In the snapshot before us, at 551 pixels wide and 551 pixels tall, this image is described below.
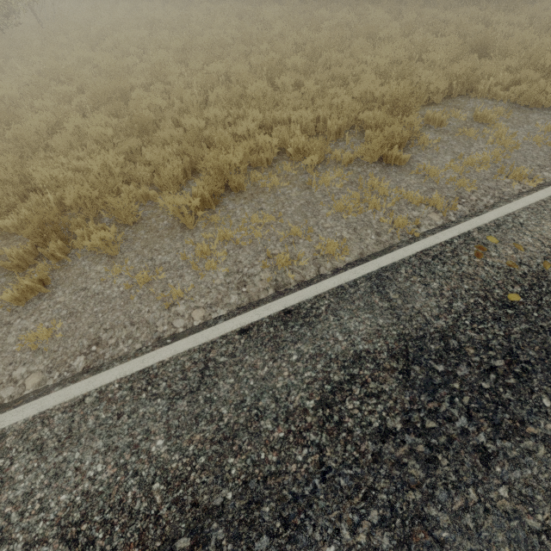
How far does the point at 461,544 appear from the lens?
2049 millimetres

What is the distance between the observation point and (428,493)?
2.24m

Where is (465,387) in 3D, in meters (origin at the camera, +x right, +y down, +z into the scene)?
(1.87, 1.11, 2.71)

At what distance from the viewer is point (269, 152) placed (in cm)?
564

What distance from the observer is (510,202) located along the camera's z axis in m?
4.41

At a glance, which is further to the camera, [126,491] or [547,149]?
[547,149]

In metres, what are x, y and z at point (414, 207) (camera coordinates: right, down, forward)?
(2.36, -1.16, 4.68)

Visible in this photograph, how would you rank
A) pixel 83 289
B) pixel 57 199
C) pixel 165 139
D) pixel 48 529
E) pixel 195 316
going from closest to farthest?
pixel 48 529 → pixel 195 316 → pixel 83 289 → pixel 57 199 → pixel 165 139

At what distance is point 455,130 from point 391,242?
3.99m

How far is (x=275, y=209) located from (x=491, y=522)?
14.5 feet

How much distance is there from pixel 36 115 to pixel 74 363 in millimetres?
7106

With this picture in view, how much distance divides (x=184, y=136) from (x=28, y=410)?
564 centimetres

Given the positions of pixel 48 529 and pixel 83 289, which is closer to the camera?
pixel 48 529

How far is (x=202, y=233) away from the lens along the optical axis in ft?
14.5

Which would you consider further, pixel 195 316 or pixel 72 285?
pixel 72 285

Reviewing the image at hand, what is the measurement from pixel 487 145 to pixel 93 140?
881cm

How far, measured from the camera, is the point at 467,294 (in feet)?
11.1

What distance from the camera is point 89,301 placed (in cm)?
388

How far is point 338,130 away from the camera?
6.13 metres

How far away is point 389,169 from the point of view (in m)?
5.37

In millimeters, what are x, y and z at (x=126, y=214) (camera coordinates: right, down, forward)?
(-2497, -1015, 4605)

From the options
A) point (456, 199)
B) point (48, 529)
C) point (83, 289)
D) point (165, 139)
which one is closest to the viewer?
point (48, 529)

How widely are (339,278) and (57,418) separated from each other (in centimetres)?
352
